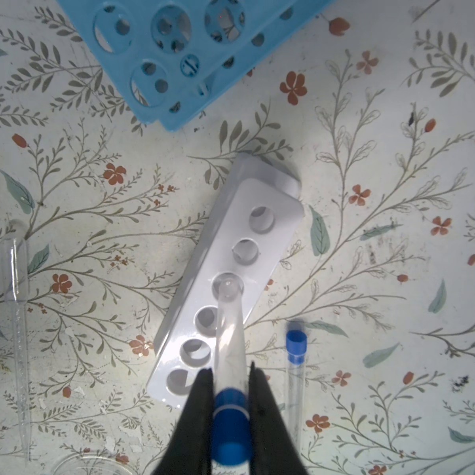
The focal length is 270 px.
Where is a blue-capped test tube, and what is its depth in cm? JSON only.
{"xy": [230, 431], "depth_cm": 7.4}
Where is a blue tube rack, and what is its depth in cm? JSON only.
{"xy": [170, 66], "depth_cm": 11.3}
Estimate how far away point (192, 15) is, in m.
0.108
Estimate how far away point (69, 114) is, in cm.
17.1
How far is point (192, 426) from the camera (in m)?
0.067
